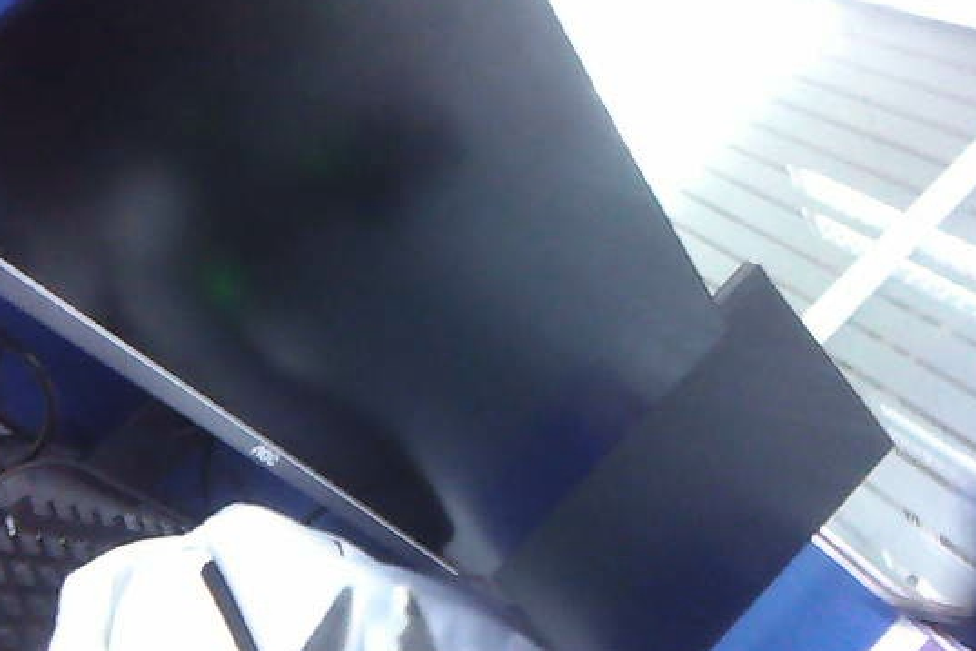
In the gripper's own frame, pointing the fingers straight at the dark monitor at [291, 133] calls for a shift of 9.7 cm left and 9.2 cm down.
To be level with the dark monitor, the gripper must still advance 41.3 cm.
